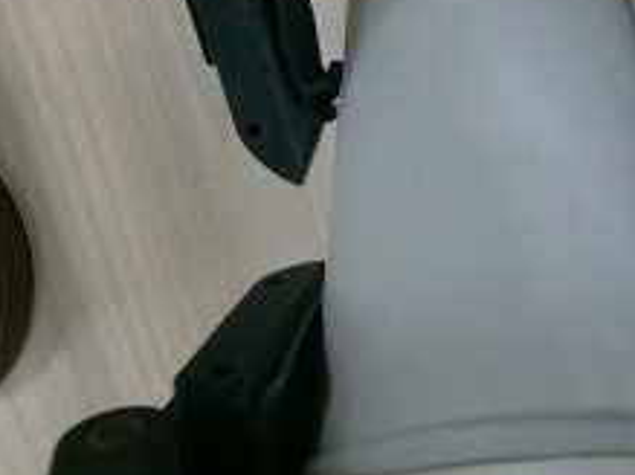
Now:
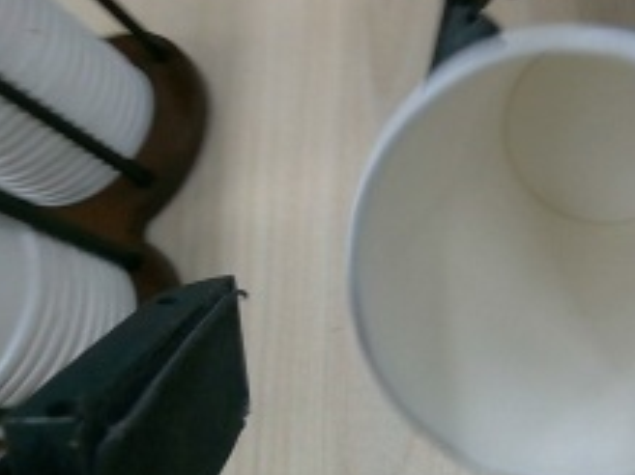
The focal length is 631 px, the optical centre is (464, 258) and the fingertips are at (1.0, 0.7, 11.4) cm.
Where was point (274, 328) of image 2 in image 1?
[121, 192]
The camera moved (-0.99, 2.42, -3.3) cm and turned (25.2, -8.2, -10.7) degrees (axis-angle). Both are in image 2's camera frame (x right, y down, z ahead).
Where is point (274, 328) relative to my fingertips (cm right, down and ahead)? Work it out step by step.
Match in image 1: (121, 192)
Lens distortion: small
Corrected for the turn = (121, 192) rotated by (-25.2, 8.2, 10.7) degrees = (214, 417)
Parallax in y = 417 - 328 = 89 px
Pixels from centre = 417 - 258 = 159 px
Depth = (focal length × move down - pixels from centre × move ahead) / parallax = (631 × 2.42 - 159 × (-3.3)) / 89 = (1527.02 - (-524.7)) / 89 = 2051.72 / 89 = 23.1 cm
Right of the camera = (x - centre x) × depth / focal length = (274 - 464) × 23.1 / 631 = -7.0 cm
Down from the camera = (y - centre y) × depth / focal length = (328 - 258) × 23.1 / 631 = 2.6 cm
Offset = (right, down, depth) - fingertips = (-7.0, 2.6, 23.1) - (1.0, 0.7, 11.4) = (-8.0, 1.9, 11.7) cm
Between the fingers? no
